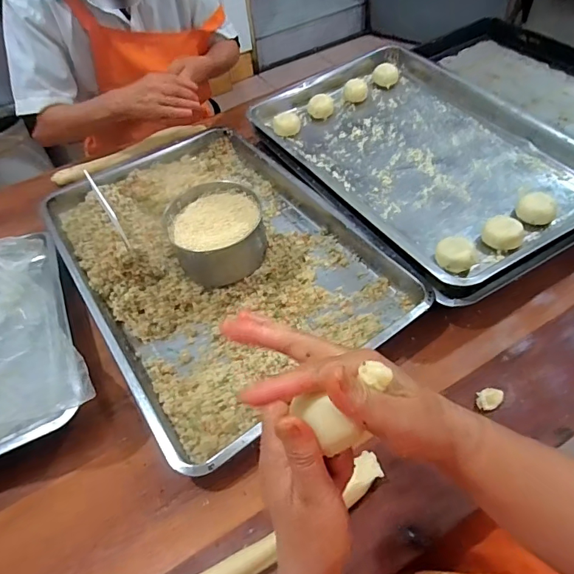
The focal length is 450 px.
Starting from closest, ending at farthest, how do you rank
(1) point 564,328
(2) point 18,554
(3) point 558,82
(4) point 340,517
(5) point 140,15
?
(4) point 340,517 → (2) point 18,554 → (1) point 564,328 → (5) point 140,15 → (3) point 558,82

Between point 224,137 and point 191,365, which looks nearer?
point 191,365

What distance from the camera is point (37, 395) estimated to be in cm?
54.1

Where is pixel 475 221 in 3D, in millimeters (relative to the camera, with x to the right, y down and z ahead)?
(296, -104, 699)

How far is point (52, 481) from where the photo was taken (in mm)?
544

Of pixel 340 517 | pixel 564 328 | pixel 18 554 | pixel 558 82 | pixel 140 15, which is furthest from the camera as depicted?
pixel 558 82

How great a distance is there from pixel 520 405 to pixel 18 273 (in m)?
0.73

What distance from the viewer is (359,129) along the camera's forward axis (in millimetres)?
887

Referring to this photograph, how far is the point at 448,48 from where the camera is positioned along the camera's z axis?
1.37 metres

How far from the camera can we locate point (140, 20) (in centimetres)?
90.3

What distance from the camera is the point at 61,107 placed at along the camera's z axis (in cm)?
84.0

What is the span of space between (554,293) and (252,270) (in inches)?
17.46

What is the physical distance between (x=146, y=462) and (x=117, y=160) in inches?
24.19

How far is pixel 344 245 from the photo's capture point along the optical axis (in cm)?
71.3

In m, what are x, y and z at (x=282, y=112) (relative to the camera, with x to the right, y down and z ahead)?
(-0.010, -0.369, 0.939)

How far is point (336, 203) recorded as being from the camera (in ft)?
2.40

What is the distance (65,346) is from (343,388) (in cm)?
46.0

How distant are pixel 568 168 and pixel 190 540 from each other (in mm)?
814

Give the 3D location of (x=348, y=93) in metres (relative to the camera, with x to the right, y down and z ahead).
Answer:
(0.133, -0.417, 0.958)

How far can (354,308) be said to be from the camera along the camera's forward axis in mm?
639

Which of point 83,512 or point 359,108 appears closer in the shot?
point 83,512

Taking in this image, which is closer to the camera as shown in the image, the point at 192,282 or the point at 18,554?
the point at 18,554

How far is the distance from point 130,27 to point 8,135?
3.759 feet
